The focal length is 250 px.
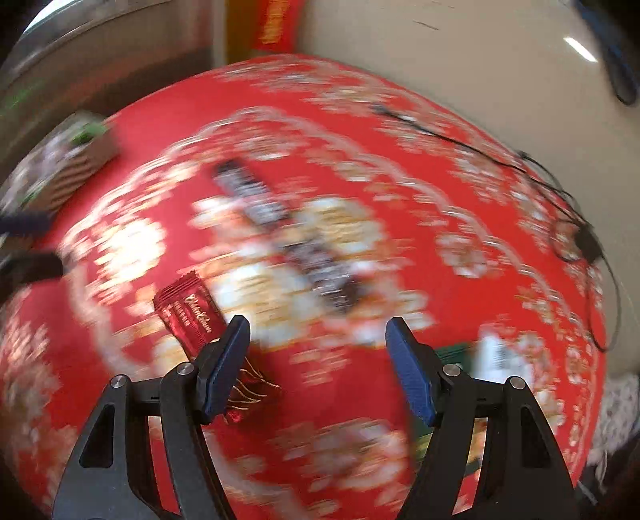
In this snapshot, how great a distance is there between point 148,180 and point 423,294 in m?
0.246

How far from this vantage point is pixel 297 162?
204mm

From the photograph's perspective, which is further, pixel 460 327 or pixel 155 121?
pixel 155 121

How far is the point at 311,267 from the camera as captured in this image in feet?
0.507

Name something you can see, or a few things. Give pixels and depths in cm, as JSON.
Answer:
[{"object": "dark red snack packet", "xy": [190, 315], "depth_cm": 12.9}, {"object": "green packet", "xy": [452, 353], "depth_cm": 12.3}]

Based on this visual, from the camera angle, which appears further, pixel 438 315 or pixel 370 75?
pixel 370 75

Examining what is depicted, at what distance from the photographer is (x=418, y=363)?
0.078 meters

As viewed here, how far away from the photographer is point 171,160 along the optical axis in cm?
19.2

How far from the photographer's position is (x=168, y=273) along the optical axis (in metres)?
0.139

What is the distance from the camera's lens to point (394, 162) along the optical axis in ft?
0.738

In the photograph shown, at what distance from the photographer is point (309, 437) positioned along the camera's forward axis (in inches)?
4.14

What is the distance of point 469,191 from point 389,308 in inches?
7.11

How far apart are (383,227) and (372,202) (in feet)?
0.082

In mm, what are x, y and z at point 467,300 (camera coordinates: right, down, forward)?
(112, 28, 157)

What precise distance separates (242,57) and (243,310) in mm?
732

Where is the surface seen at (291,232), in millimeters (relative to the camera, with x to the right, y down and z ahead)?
(-17, -20, 166)

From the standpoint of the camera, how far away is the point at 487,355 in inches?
4.43

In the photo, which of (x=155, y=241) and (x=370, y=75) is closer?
(x=155, y=241)
